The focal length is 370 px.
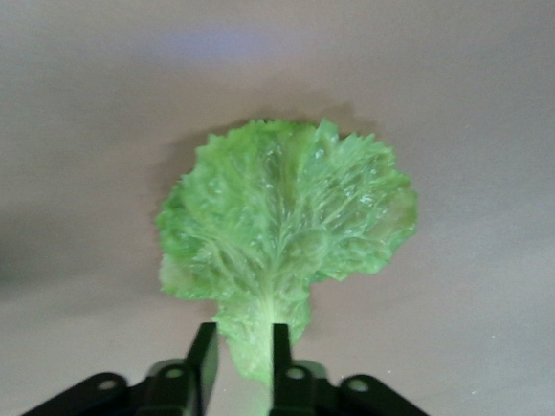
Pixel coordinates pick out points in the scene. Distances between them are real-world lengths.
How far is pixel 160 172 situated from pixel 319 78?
2.92 inches

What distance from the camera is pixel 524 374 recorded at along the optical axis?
33.6 cm

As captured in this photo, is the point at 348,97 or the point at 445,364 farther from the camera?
the point at 445,364

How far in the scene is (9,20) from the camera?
0.371 ft

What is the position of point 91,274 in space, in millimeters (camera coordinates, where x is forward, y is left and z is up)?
(189, 96, -35)

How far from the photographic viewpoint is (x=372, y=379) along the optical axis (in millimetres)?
111

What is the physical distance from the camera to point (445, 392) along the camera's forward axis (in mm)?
343

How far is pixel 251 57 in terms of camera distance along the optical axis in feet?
0.423

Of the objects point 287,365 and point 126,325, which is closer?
point 287,365

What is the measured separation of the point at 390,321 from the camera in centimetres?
25.1

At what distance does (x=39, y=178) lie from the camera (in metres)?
0.149

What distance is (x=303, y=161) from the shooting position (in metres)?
0.140

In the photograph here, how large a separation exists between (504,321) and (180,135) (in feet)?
0.863

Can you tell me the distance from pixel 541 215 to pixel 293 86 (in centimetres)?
15.7

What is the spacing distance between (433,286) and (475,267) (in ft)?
0.086

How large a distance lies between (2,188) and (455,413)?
440mm

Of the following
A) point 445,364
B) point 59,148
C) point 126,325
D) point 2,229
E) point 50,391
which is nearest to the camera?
point 59,148

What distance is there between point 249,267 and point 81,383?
72 mm

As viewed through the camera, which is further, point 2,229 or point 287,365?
point 2,229

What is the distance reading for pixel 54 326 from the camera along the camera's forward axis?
213 millimetres

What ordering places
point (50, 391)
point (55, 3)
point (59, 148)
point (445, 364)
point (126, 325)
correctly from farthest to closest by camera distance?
point (445, 364), point (50, 391), point (126, 325), point (59, 148), point (55, 3)

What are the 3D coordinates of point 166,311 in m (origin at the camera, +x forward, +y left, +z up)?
(0.215, 0.065, -0.061)

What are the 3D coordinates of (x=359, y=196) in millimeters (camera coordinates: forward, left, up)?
(154, -34, 5)
